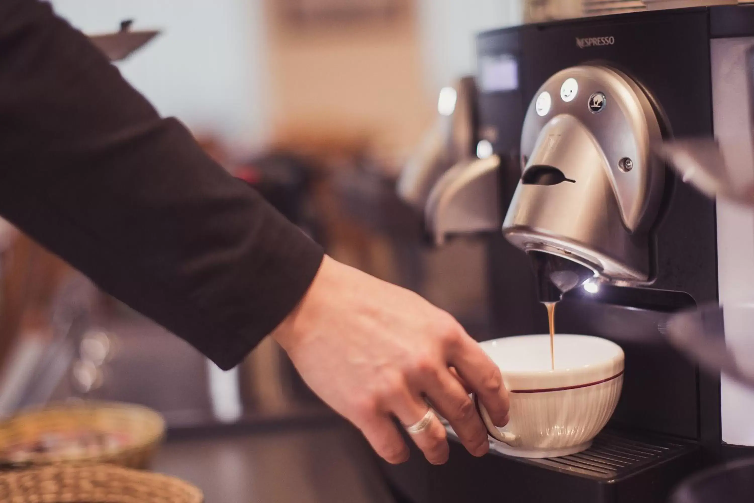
Depth estimate for the silver brewing head @ (589, 176), please. Answer in cm. Round it. Just the number.
94
Depth estimate for the white ceramic cup, please. Answer in cm. Round it. Just the number.
90
Depth estimate for the drip tray @ (614, 456), please. Answer in cm. Round it. Just the number.
94
the white ceramic cup how wide
Answer in cm. Round it. Just the number.
10
